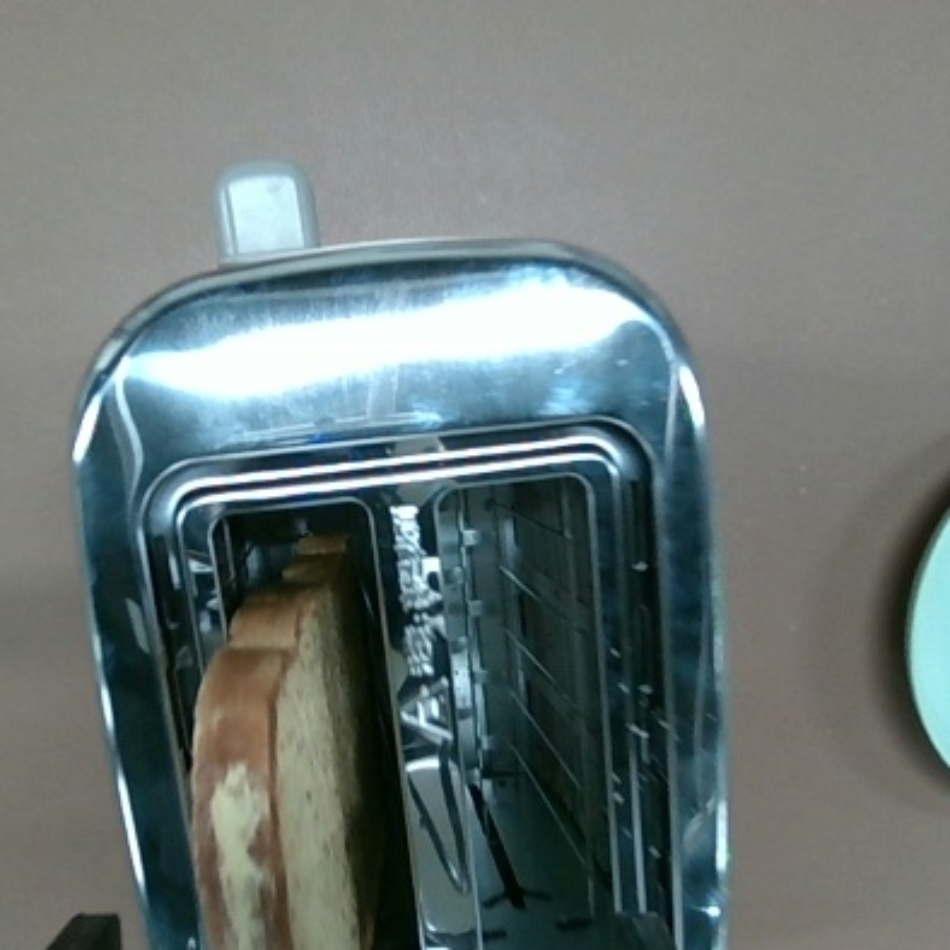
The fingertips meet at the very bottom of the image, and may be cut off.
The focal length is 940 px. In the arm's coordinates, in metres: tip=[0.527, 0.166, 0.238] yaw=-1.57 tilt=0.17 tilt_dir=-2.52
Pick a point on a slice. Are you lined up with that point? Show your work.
Slice: pixel (288, 845)
Going straight down, the gripper lands at: (356, 756)
Gap right in the image ≈ -0.015 m
Gap up in the image ≈ 0.006 m, ignoring height (the point only appears below the landing spot because of the viewpoint)
Image right, in the arm's axes = (cos(yaw), sin(yaw)) = (cos(-1.57), sin(-1.57)) = (0.001, -1.000)
Image up, in the arm's axes = (-sin(yaw), cos(yaw)) = (1.000, 0.001)
Move = gap right × image right + gap up × image up = -0.015 × (0.001, -1.000) + 0.006 × (1.000, 0.001) = (0.006, 0.015) m
Target = tip + move = (0.527, 0.166) + (0.006, 0.015) = (0.533, 0.181) m
Distance to move = √(0.006² + 0.015²) = 0.016 m
Lined up (within 0.02 m)? 0.016 < 0.02, so yes
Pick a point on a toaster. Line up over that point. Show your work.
Toaster: pixel (471, 408)
Going straight down, the gripper lands at: (356, 756)
Gap right in the image ≈ 0.029 m
Gap up in the image ≈ 0.090 m
Image right, in the arm's axes = (cos(yaw), sin(yaw)) = (cos(-1.57), sin(-1.57)) = (0.001, -1.000)
Image up, in the arm's axes = (-sin(yaw), cos(yaw)) = (1.000, 0.001)
Move = gap right × image right + gap up × image up = 0.029 × (0.001, -1.000) + 0.090 × (1.000, 0.001) = (0.090, -0.029) m
Target = tip + move = (0.527, 0.166) + (0.090, -0.029) = (0.617, 0.137) m
Distance to move = √(0.090² + (-0.029)²) = 0.095 m
Lined up before moving (within 0.02 m)? 0.095 ≥ 0.02, so no
